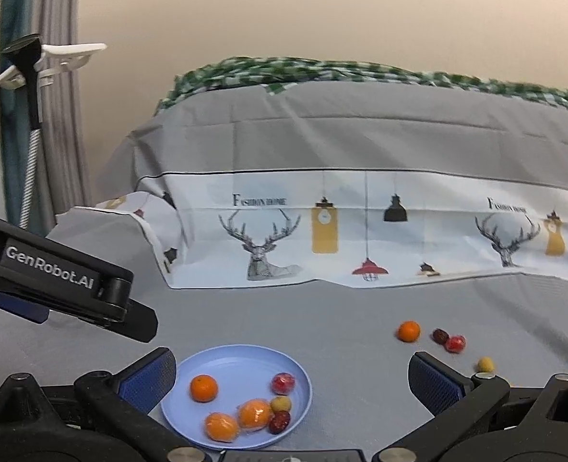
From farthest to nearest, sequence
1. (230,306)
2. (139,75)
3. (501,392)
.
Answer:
(139,75)
(230,306)
(501,392)

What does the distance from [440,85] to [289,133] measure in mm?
427

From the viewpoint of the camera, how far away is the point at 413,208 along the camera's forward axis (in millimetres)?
790

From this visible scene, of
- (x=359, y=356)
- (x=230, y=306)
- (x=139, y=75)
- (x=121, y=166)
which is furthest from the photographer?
(x=139, y=75)

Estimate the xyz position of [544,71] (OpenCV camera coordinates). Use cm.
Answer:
(77.4, -51.0, 79.6)

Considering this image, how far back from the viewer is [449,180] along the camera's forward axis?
772 mm

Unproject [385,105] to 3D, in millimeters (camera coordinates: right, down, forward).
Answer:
(237, -301, 793)

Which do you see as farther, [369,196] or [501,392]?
[369,196]

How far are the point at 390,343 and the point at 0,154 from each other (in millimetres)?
1200

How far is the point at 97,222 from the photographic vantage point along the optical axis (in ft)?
2.108

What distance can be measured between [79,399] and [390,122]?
2.722ft

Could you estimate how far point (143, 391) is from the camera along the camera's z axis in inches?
3.71

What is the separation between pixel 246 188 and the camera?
85.0 cm

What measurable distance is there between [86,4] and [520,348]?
1557 mm

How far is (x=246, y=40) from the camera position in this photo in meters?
0.929

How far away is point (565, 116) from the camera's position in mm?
716

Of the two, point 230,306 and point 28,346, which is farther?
point 230,306

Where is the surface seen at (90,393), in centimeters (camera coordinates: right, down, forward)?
(-4.8, 3.8, 7.2)

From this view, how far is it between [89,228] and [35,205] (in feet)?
1.535

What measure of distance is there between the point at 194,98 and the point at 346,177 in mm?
446

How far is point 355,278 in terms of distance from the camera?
75.7cm

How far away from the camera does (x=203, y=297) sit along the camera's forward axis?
0.709 metres

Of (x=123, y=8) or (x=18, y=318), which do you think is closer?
(x=18, y=318)
